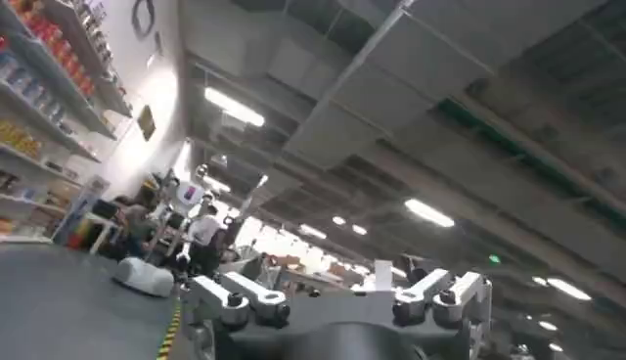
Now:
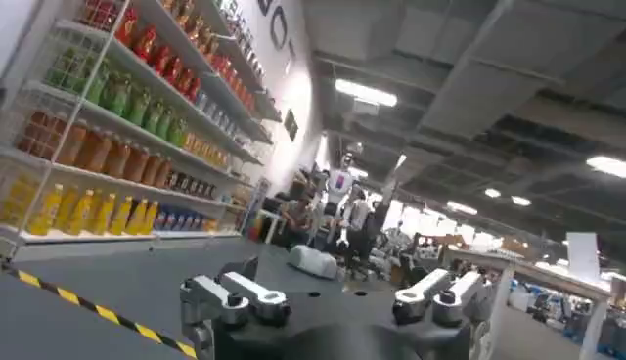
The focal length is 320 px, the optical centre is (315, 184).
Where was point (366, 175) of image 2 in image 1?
[228, 190]
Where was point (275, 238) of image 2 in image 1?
[104, 248]
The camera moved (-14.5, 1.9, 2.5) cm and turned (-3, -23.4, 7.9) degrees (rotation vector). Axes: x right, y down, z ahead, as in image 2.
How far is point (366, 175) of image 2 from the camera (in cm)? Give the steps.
Match in image 1: (228, 190)
Lens distortion: small
Without the rotation = (228, 190) rotated by (3, 23.4, -7.9) degrees = (361, 176)
Shift in x = 361 - 366 = -5 px, too small to triangulate
Estimated depth ≈ 648.7 cm
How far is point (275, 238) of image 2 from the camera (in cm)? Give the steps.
Match in image 1: (104, 248)
Lens distortion: small
Without the rotation = (104, 248) rotated by (3, 23.4, -7.9) degrees = (267, 238)
Shift in x = 267 - 275 = -8 px, too small to triangulate
Estimated depth ≈ 437.8 cm
